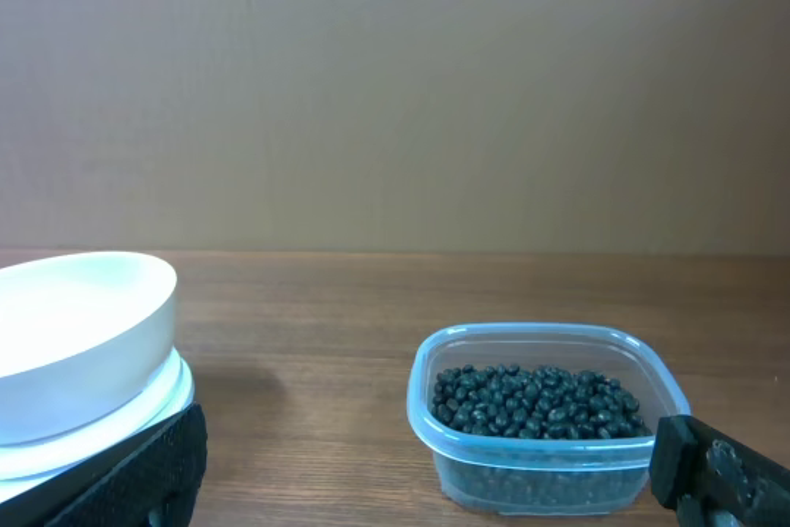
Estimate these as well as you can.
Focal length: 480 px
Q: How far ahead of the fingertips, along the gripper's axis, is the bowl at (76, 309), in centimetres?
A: ~25.8 cm
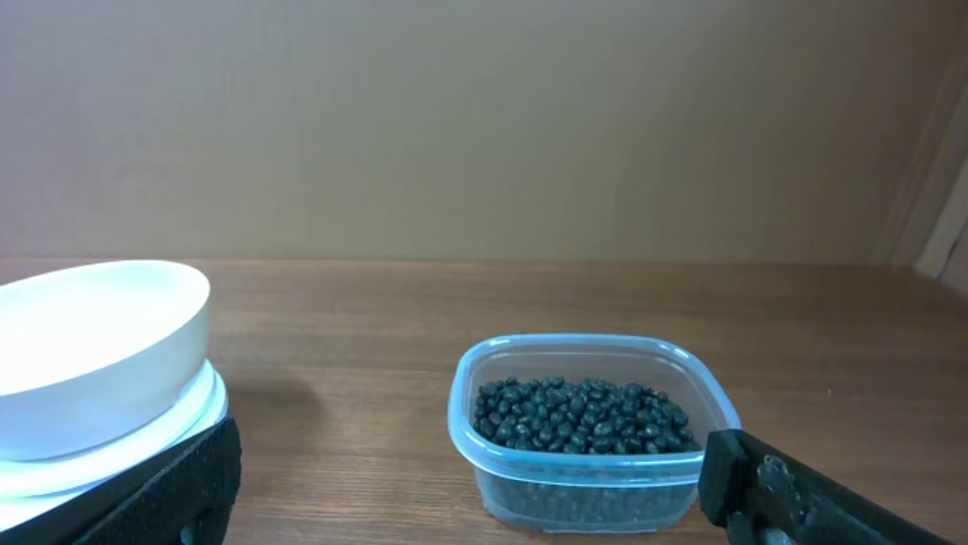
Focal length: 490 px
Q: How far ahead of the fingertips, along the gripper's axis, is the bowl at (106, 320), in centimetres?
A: ~25.8 cm
